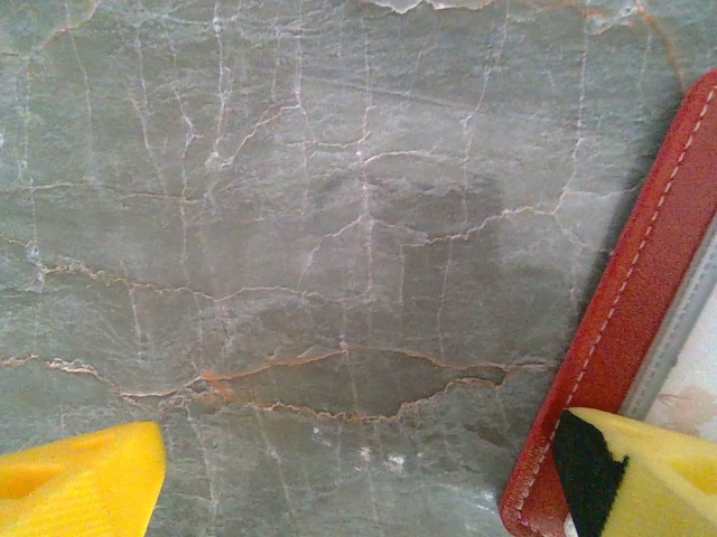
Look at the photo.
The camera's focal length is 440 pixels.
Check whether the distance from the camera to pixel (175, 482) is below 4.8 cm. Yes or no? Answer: no
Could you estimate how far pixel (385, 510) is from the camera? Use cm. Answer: Roughly 10.6 cm.
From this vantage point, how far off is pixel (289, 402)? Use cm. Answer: It's 10.8 cm away.
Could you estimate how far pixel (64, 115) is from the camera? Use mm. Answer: The depth is 113 mm.
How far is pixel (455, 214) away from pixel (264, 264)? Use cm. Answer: Somewhere around 4.6 cm.
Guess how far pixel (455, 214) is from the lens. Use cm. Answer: Pixel (455, 214) sits about 9.8 cm away.
